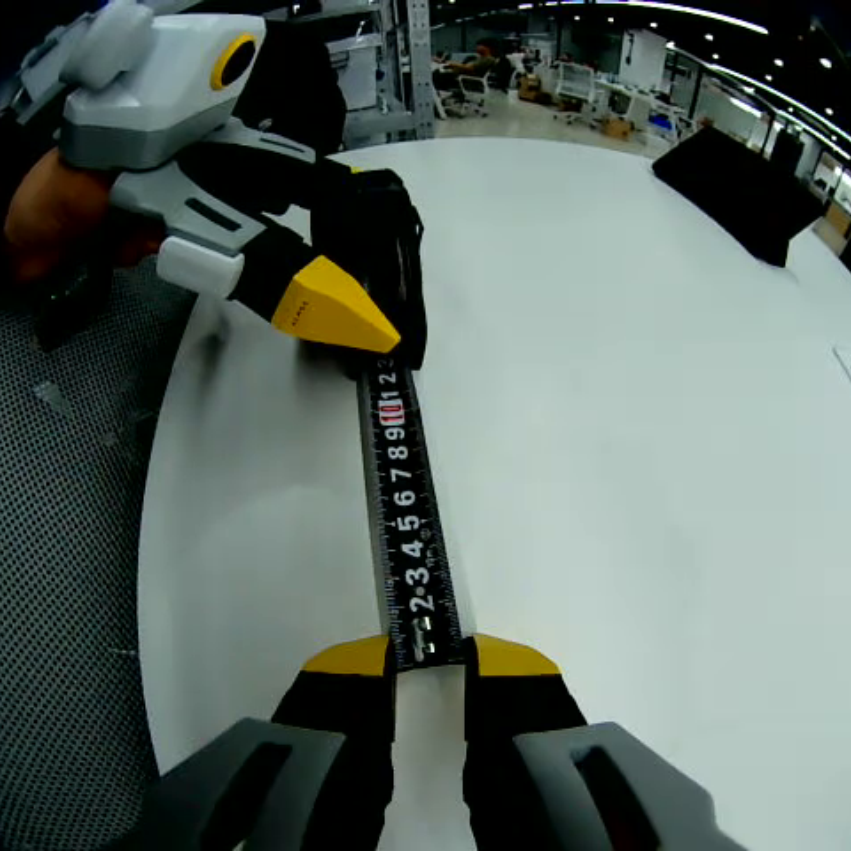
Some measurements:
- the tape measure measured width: 1 inch
